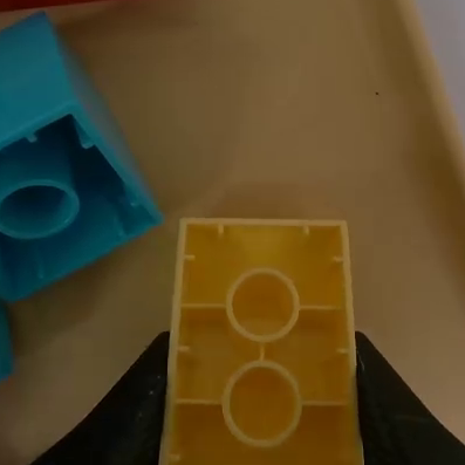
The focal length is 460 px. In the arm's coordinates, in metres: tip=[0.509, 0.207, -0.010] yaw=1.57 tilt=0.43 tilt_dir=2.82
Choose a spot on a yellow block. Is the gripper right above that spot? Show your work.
Yellow block: at (261, 343)
Spot straight below the gripper: (254, 358)
Offset right in the image ≈ -0.001 m
Offset up in the image ≈ 0.009 m
Image right, in the arm's axes = (cos(yaw), sin(yaw)) = (cos(1.57), sin(1.57)) = (0.001, 1.000)
Image up, in the arm's axes = (-sin(yaw), cos(yaw)) = (-1.000, 0.001)
Move = offset right × image right + offset up × image up = -0.001 × (0.001, 1.000) + 0.009 × (-1.000, 0.001) = (-0.009, -0.001) m
Goal = tip + move = (0.509, 0.207) + (-0.009, -0.001) = (0.500, 0.206) m
Distance to move = √((-0.009)² + (-0.001)²) = 0.009 m
Lined up (within 0.02 m)? 0.009 < 0.02, so yes
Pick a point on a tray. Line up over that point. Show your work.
Tray: at (453, 155)
Spot straight below the gripper: (254, 358)
Offset right in the image ≈ 0.045 m
Offset up in the image ≈ 0.042 m
Image right, in the arm's axes = (cos(yaw), sin(yaw)) = (cos(1.57), sin(1.57)) = (0.001, 1.000)
Image up, in the arm's axes = (-sin(yaw), cos(yaw)) = (-1.000, 0.001)
Move = offset right × image right + offset up × image up = 0.045 × (0.001, 1.000) + 0.042 × (-1.000, 0.001) = (-0.042, 0.045) m
Goal = tip + move = (0.509, 0.207) + (-0.042, 0.045) = (0.467, 0.252) m
Distance to move = √((-0.042)² + 0.045²) = 0.062 m
Lined up already (within 0.02 m)? 0.062 ≥ 0.02, so no
